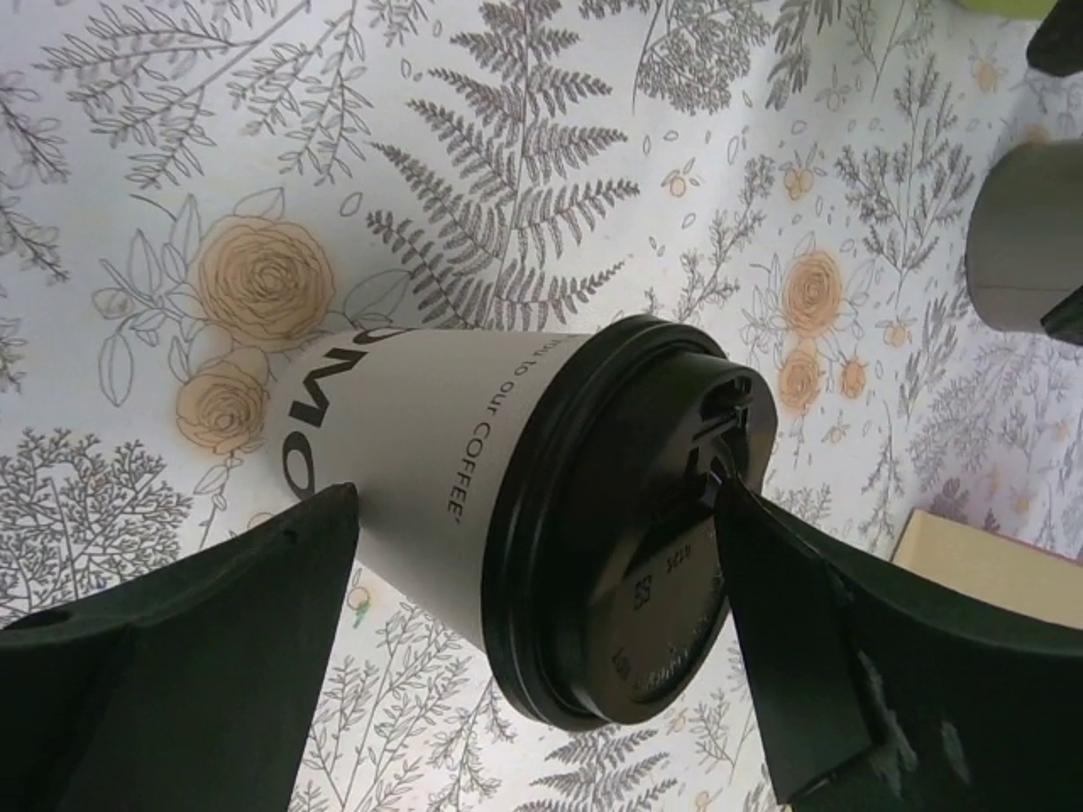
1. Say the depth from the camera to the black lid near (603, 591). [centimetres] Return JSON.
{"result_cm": 11.5}
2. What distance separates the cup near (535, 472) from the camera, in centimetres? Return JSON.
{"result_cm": 11.9}
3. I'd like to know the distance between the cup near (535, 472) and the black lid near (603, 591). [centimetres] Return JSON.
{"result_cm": 2.4}
